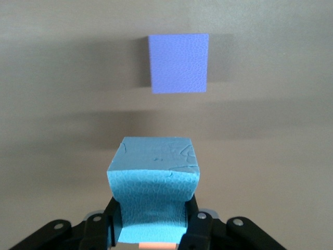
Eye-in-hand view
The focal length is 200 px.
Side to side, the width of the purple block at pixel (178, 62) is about 2.3 inches.
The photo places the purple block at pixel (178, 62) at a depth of 8.2 inches.
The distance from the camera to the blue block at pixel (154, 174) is 4.9 inches.
